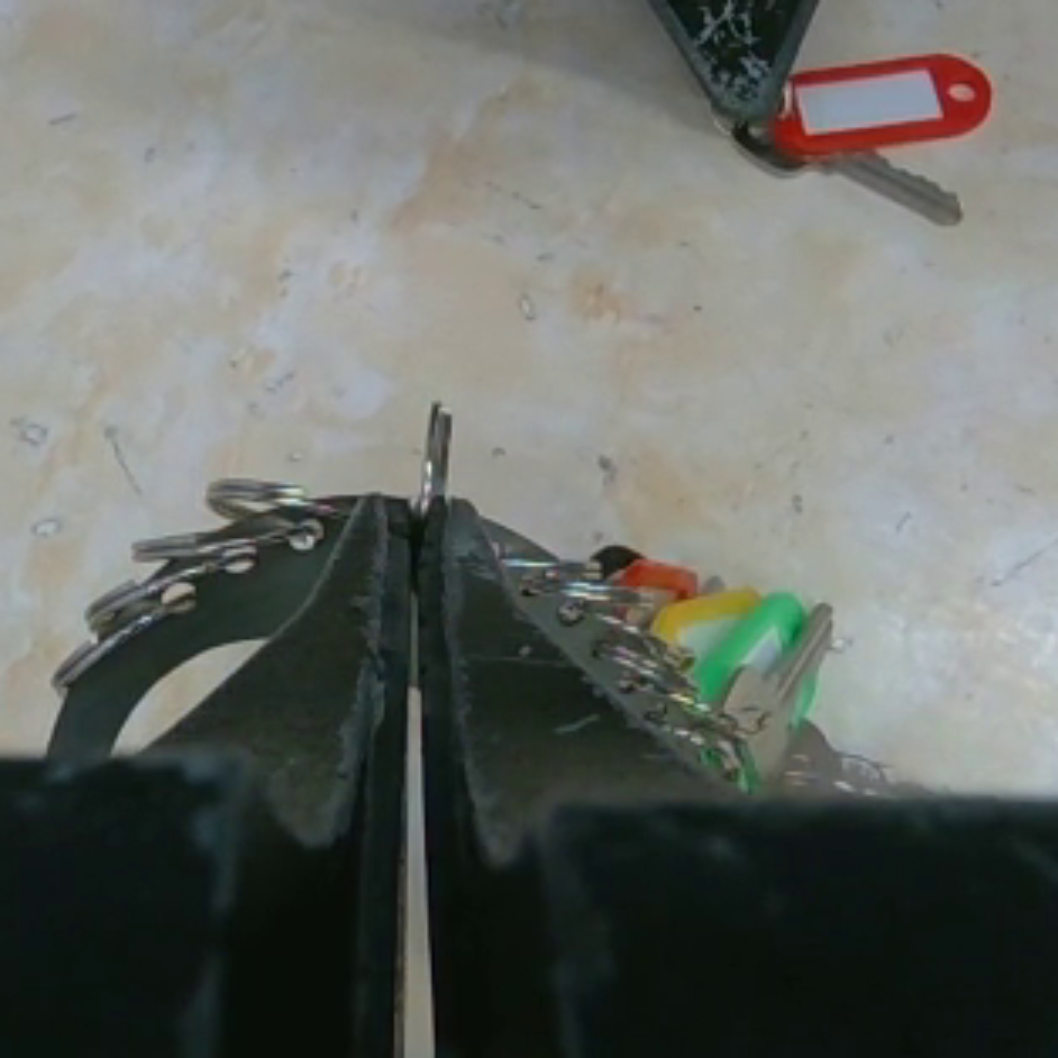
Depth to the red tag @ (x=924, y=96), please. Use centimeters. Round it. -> around 29 centimeters
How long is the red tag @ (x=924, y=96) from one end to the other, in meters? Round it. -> around 0.05 meters
